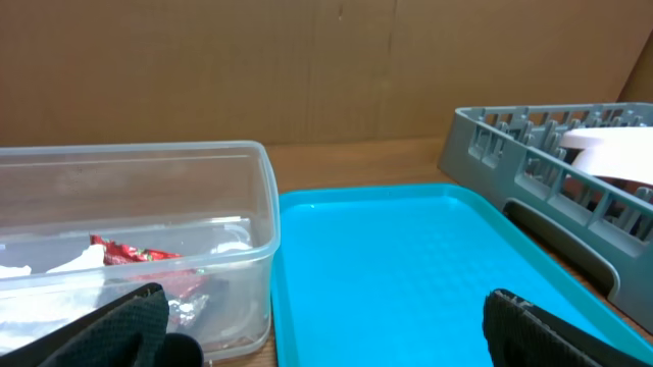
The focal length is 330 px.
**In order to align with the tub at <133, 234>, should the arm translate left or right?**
left

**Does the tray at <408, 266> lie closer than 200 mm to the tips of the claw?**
no

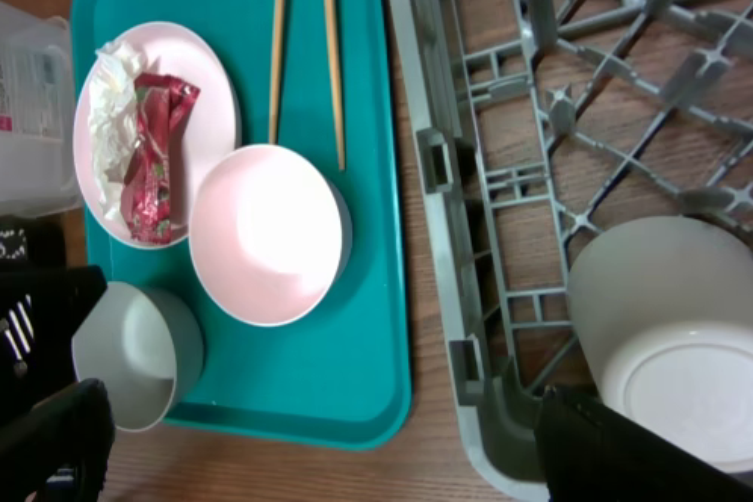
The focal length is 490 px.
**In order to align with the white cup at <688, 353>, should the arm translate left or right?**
right

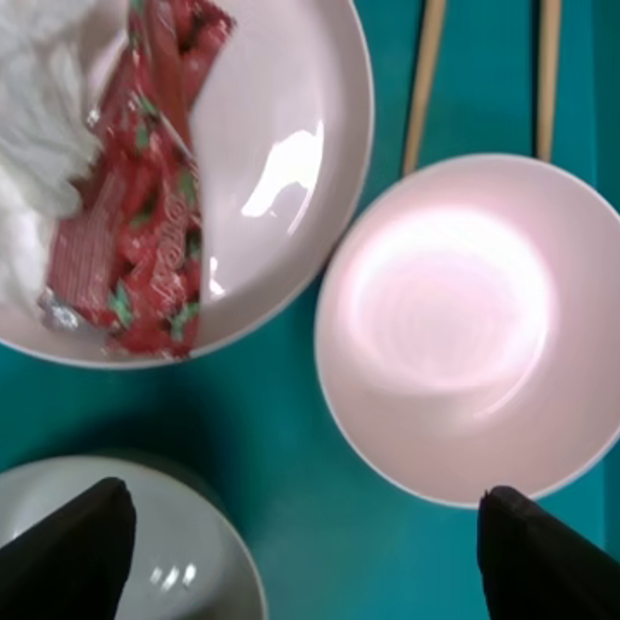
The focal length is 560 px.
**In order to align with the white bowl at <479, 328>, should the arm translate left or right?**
right

